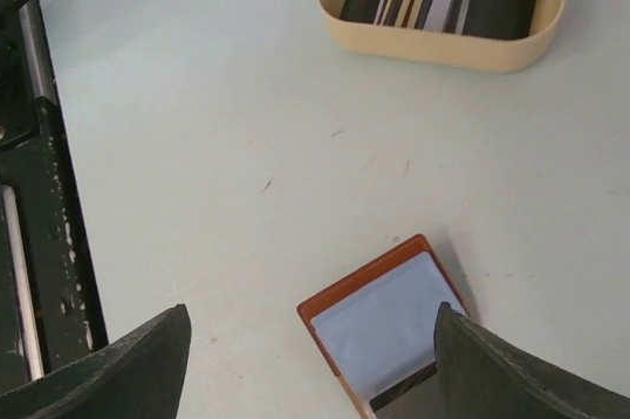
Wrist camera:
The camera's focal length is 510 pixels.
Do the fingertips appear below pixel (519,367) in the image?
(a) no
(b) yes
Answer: (a)
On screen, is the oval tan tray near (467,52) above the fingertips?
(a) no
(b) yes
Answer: (b)
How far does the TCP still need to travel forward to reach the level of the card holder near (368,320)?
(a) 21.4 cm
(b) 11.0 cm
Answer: (b)
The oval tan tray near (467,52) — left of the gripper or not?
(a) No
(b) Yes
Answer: (a)
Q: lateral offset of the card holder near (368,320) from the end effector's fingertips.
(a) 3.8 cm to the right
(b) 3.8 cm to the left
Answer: (a)
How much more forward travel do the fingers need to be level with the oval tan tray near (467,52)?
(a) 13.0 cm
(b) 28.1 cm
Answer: (b)
